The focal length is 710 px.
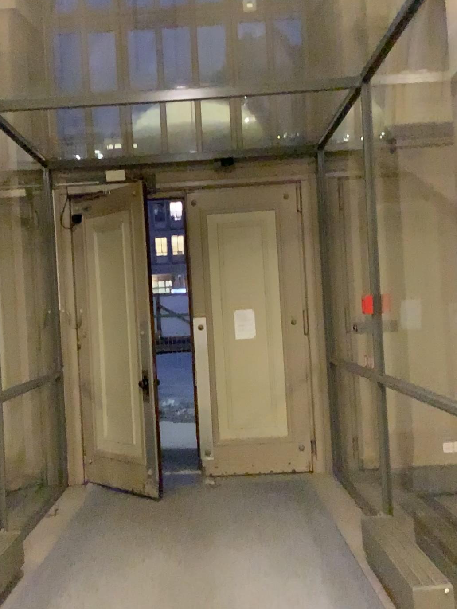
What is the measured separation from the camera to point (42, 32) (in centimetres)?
398

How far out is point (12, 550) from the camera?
4.18 metres

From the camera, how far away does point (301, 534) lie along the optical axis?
4.94 m

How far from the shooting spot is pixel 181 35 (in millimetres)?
4232

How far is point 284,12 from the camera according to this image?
393 cm

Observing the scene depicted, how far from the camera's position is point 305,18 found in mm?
4041
